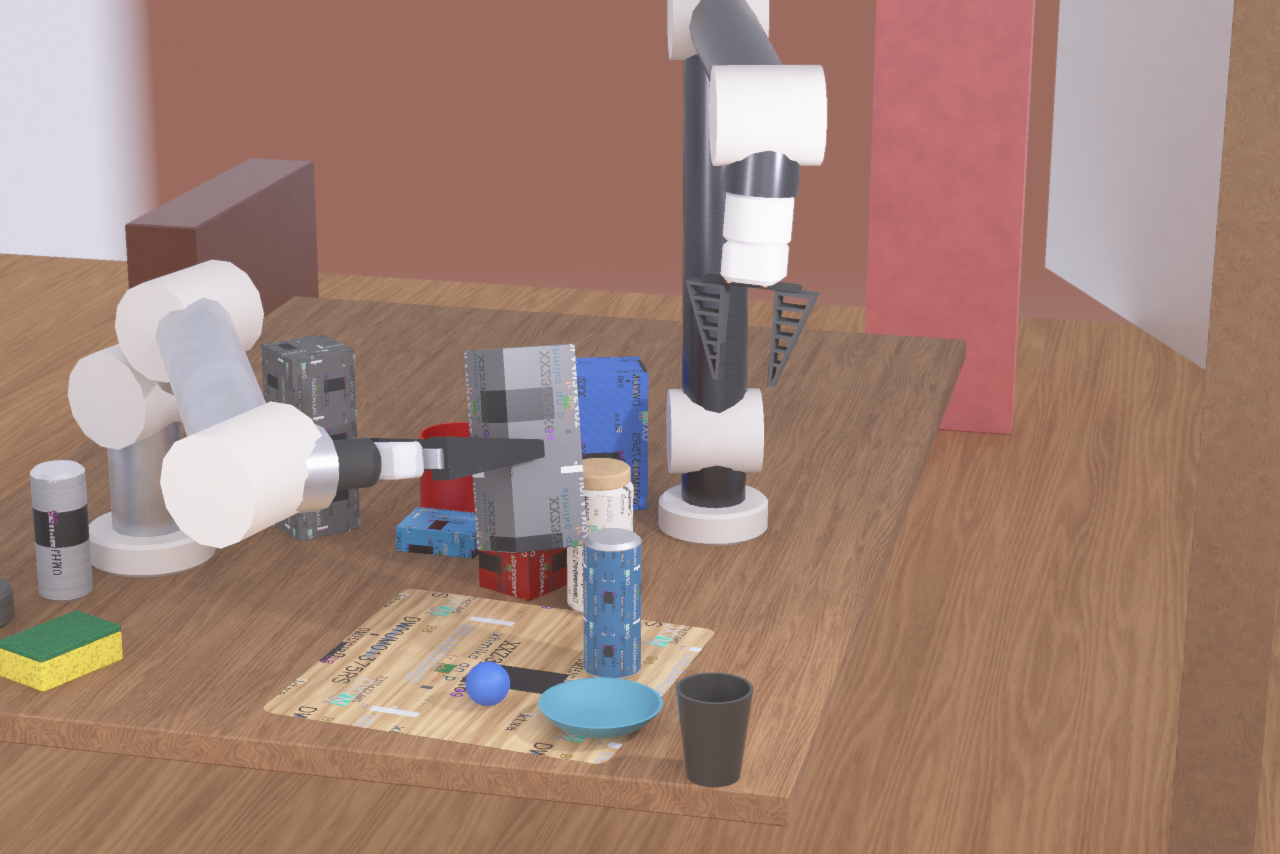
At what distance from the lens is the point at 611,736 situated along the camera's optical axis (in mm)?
2136

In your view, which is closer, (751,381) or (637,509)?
(637,509)

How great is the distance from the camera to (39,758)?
160.28 inches

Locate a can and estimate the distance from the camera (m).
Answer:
(612, 603), 2.245 m

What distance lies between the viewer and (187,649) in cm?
234.1

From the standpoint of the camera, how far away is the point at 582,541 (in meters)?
2.314

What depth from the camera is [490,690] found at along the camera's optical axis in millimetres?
2197

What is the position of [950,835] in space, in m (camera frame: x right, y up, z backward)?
(0.481, -0.633, -3.823)

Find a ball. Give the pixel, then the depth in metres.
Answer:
(487,683), 2.197 metres

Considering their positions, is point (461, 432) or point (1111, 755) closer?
point (461, 432)

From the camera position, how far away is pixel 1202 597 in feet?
11.217

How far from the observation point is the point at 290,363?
256.3 centimetres

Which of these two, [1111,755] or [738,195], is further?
[1111,755]

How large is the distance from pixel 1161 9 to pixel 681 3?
4168 millimetres

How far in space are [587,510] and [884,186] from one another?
11.046 feet

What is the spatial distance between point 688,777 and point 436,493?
0.670 m

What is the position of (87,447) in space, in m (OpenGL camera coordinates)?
(-0.654, -0.024, -2.922)

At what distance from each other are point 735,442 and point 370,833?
4.819ft

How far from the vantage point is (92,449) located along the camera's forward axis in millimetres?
2915
